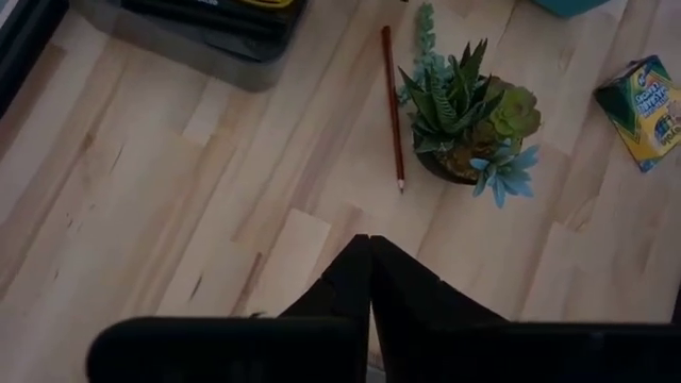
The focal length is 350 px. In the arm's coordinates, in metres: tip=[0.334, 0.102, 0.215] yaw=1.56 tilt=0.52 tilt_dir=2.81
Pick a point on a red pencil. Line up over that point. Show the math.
Red pencil: pixel (386, 28)
Going straight down, the gripper lands at: (312, 248)
Error right in the image ≈ 0.074 m
Error up in the image ≈ 0.226 m
Image right, in the arm's axes = (cos(yaw), sin(yaw)) = (cos(1.56), sin(1.56)) = (0.011, 1.000)
Image up, in the arm's axes = (-sin(yaw), cos(yaw)) = (-1.000, 0.011)
Move = error right × image right + error up × image up = 0.074 × (0.011, 1.000) + 0.226 × (-1.000, 0.011) = (-0.225, 0.076) m
Goal = tip + move = (0.334, 0.102) + (-0.225, 0.076) = (0.109, 0.178) m
Distance to move = √((-0.225)² + 0.076²) = 0.237 m
Lined up before the move (within 0.02 m)? 0.237 ≥ 0.02, so no
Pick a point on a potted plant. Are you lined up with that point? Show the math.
Potted plant: pixel (476, 116)
Going straight down, the gripper lands at: (312, 248)
Error right in the image ≈ 0.113 m
Error up in the image ≈ 0.098 m
Image right, in the arm's axes = (cos(yaw), sin(yaw)) = (cos(1.56), sin(1.56)) = (0.011, 1.000)
Image up, in the arm's axes = (-sin(yaw), cos(yaw)) = (-1.000, 0.011)
Move = error right × image right + error up × image up = 0.113 × (0.011, 1.000) + 0.098 × (-1.000, 0.011) = (-0.097, 0.114) m
Goal = tip + move = (0.334, 0.102) + (-0.097, 0.114) = (0.237, 0.216) m
Distance to move = √((-0.097)² + 0.114²) = 0.150 m
Lined up (within 0.02 m)? 0.150 ≥ 0.02, so no
